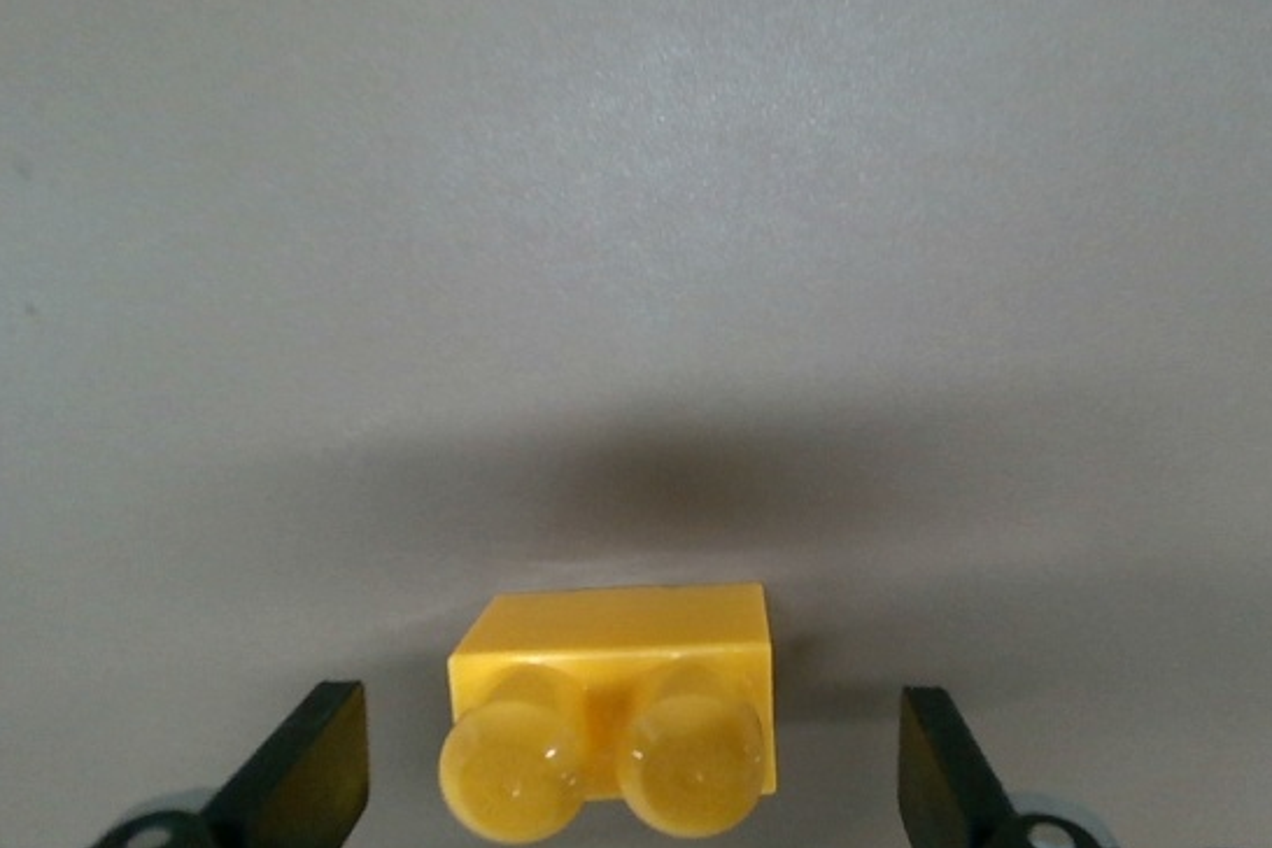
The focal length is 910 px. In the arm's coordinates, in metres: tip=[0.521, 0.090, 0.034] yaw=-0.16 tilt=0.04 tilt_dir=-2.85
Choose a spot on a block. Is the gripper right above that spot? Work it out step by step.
Block: at (613, 742)
Going straight down, the gripper lands at: (637, 705)
Gap right in the picture ≈ -0.004 m
Gap up in the picture ≈ -0.005 m
Picture right, in the arm's axes = (cos(yaw), sin(yaw)) = (cos(-0.16), sin(-0.16)) = (0.987, -0.159)
Picture up, in the arm's axes = (-sin(yaw), cos(yaw)) = (0.159, 0.987)
Move = gap right · picture right + gap up · picture up = -0.004 · (0.987, -0.159) + (-0.005) · (0.159, 0.987) = (-0.005, -0.004) m
Target = tip + move = (0.521, 0.090) + (-0.005, -0.004) = (0.516, 0.086) m
Distance to move = √((-0.005)² + (-0.004)²) = 0.006 m
Lined up (within 0.02 m)? 0.006 < 0.02, so yes
